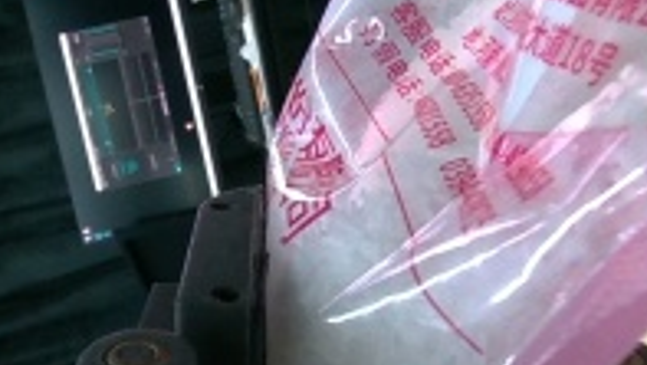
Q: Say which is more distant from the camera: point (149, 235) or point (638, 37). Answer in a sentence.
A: Point (149, 235) is further away.
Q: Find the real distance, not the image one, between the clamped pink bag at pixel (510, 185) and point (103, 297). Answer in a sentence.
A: My estimate is 245.0 centimeters.
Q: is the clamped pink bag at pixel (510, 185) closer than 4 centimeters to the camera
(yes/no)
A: No.
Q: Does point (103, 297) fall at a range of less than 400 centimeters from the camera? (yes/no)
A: Yes.
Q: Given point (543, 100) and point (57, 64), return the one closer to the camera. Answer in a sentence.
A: That would be point (543, 100).
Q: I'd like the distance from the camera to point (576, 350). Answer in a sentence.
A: Point (576, 350) sits about 6.6 centimeters away.
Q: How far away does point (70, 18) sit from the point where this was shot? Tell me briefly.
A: About 178.7 centimeters from the camera.
